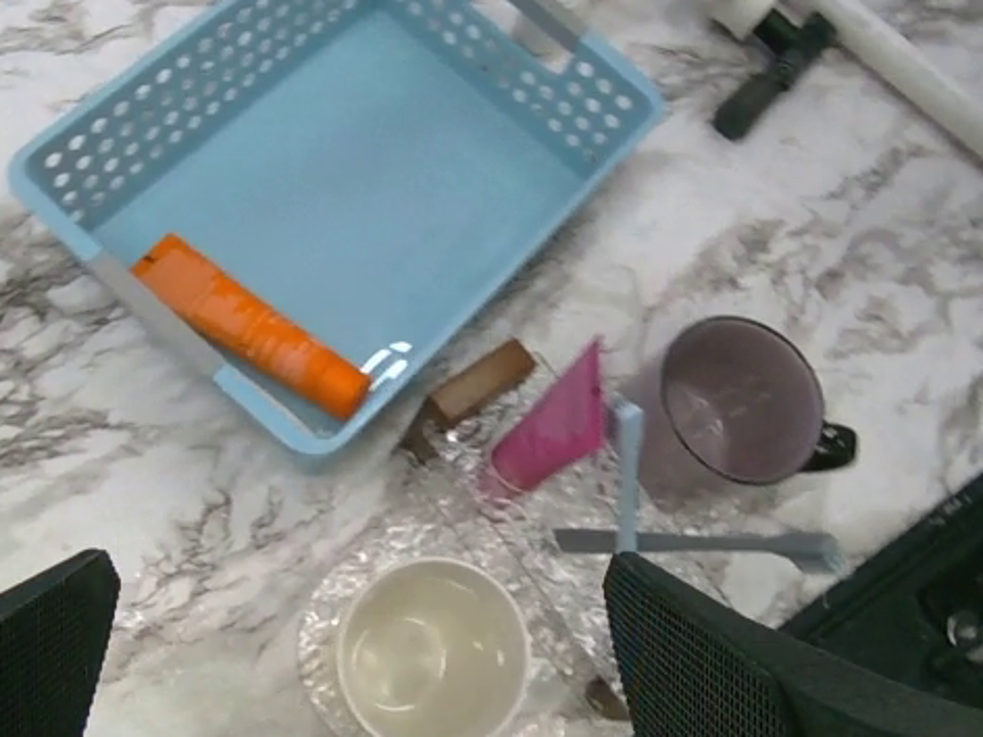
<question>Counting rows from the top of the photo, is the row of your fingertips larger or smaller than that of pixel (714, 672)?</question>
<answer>smaller</answer>
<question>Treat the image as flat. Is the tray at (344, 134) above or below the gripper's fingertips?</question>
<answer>above</answer>
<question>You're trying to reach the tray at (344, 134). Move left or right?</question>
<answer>left</answer>
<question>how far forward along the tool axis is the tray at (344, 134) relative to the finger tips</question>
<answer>406 millimetres</answer>
